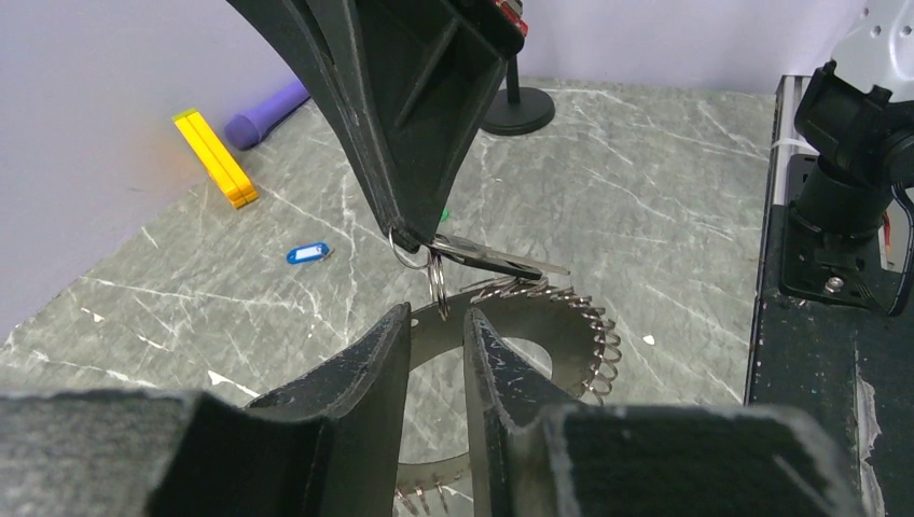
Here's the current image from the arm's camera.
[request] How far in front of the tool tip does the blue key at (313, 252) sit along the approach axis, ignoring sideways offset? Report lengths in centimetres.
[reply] 25.3 cm
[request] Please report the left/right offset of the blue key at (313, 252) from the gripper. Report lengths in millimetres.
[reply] 156 mm to the left
